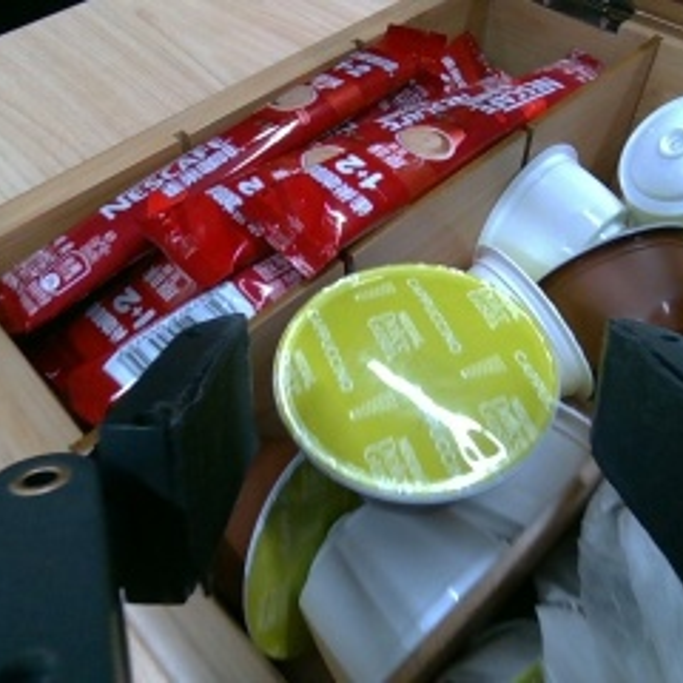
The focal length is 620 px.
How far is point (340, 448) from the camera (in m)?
0.10
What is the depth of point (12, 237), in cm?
15.3
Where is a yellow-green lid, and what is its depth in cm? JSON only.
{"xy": [414, 362], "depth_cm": 11.4}
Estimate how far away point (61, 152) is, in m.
0.29
